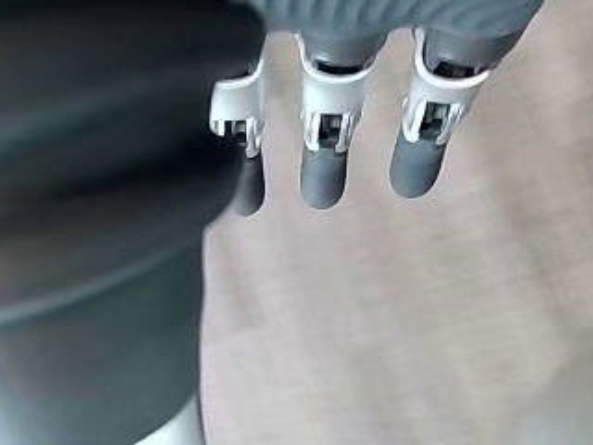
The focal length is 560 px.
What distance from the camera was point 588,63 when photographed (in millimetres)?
562

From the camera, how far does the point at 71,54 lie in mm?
48

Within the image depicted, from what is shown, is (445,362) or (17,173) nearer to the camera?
(17,173)

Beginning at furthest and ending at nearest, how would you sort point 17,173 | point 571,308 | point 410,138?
point 571,308
point 410,138
point 17,173

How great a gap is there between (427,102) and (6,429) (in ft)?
0.408

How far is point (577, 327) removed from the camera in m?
0.537

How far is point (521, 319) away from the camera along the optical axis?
56.5cm

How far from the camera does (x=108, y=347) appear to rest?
0.195 feet

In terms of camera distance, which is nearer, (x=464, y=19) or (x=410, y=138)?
(x=464, y=19)

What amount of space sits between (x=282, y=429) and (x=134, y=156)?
2.291 ft

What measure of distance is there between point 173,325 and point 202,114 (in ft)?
0.081

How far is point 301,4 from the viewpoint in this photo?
0.085 m

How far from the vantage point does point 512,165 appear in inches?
23.14

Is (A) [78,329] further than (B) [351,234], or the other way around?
(B) [351,234]

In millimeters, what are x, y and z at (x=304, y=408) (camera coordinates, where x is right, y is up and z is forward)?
(10, -233, 686)

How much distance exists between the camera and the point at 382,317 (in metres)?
0.645

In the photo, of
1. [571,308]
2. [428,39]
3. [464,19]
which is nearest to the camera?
[464,19]

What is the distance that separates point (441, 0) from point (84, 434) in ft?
0.259

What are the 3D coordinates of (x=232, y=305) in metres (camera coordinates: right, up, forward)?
(-0.087, -0.114, 0.760)

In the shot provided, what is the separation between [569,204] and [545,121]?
0.289 feet

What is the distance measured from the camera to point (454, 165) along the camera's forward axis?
2.034ft

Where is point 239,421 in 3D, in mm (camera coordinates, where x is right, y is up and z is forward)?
(-76, -268, 736)

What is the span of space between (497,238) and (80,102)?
0.585 metres
